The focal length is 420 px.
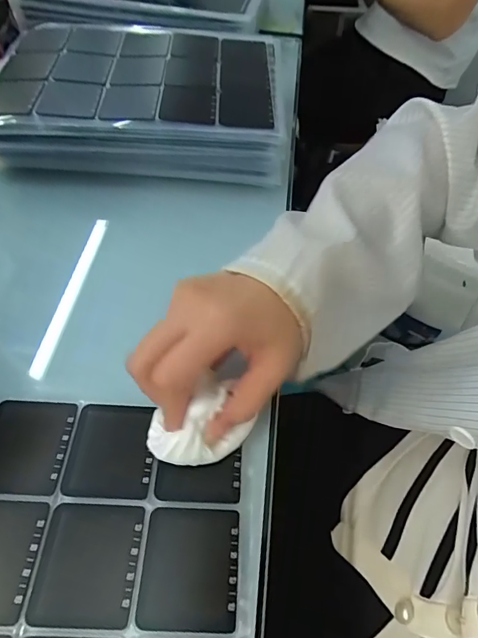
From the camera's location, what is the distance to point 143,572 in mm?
217

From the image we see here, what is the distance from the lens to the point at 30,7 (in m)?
0.548

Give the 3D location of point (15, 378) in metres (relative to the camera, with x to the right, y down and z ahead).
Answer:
(-0.304, 0.081, 0.569)

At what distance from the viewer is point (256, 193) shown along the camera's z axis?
0.401 m

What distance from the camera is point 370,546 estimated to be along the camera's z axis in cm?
31.0

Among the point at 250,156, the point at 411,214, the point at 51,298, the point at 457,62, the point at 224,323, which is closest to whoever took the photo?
the point at 224,323

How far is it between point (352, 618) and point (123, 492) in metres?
0.301

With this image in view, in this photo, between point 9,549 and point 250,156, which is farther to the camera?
point 250,156

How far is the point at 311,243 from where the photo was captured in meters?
0.253

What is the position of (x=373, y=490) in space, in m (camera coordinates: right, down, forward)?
(0.111, 0.142, 0.343)

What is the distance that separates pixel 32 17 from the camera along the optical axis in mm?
553

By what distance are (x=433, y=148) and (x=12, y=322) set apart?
530mm

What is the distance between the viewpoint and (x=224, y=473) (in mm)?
247

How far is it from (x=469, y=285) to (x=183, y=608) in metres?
0.611

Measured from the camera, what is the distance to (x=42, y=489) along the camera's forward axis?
238 mm

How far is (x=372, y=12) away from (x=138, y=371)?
1.062 m

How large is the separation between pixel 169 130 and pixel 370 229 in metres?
0.197

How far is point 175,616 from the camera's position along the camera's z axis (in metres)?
0.207

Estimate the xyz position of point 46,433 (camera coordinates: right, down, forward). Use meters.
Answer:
(-0.118, 0.070, 0.257)

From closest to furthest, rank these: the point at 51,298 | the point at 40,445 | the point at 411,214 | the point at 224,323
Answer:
the point at 224,323 < the point at 40,445 < the point at 411,214 < the point at 51,298

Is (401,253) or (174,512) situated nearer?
(174,512)

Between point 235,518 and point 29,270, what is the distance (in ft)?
1.485

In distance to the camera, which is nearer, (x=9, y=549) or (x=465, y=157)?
(x=9, y=549)
